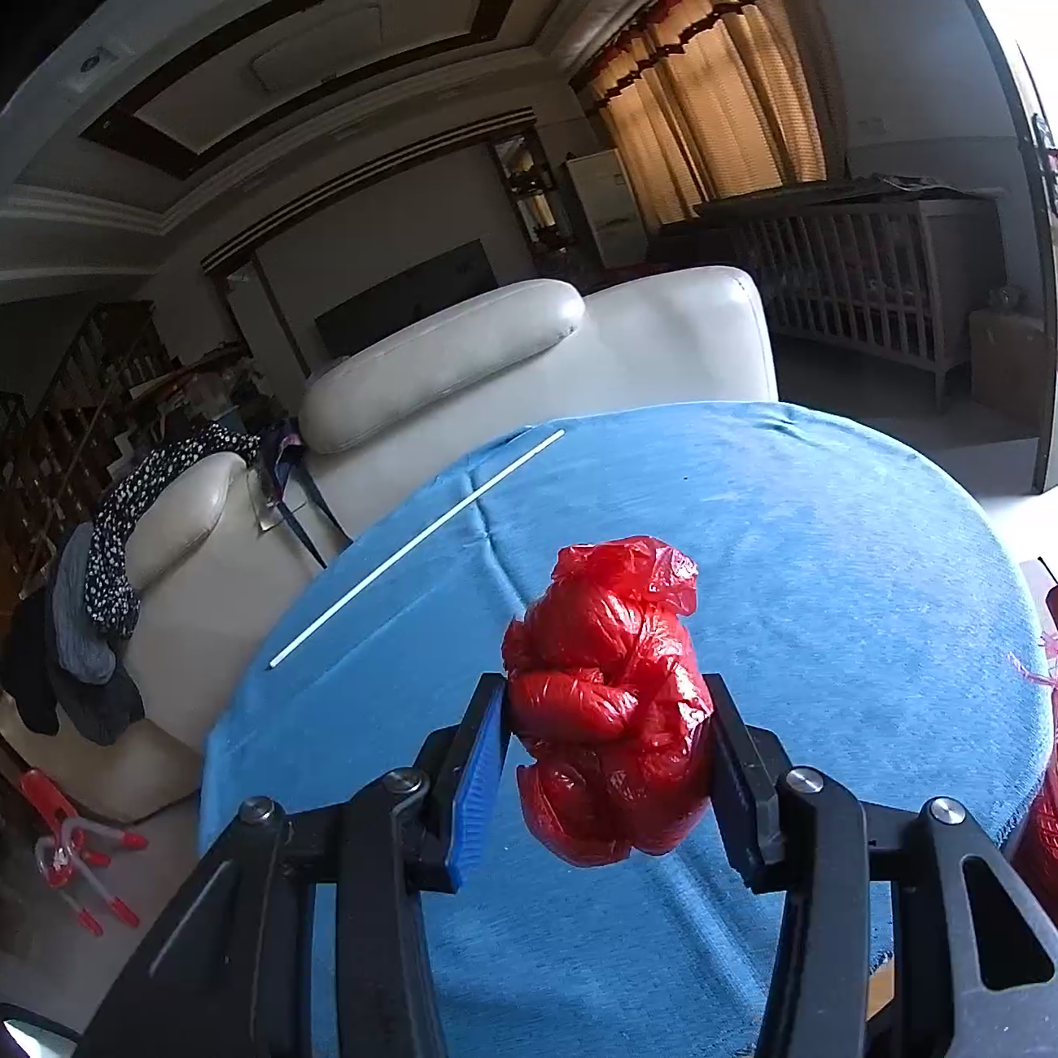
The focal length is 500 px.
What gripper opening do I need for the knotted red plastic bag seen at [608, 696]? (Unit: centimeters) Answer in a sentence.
The real width of the knotted red plastic bag seen at [608, 696] is roughly 4 centimeters.
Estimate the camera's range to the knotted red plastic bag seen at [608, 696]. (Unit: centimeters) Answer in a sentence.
The camera is separated from the knotted red plastic bag seen at [608, 696] by 10 centimeters.
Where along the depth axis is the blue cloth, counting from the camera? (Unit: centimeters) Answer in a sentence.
The range from the camera to the blue cloth is 33 centimeters.
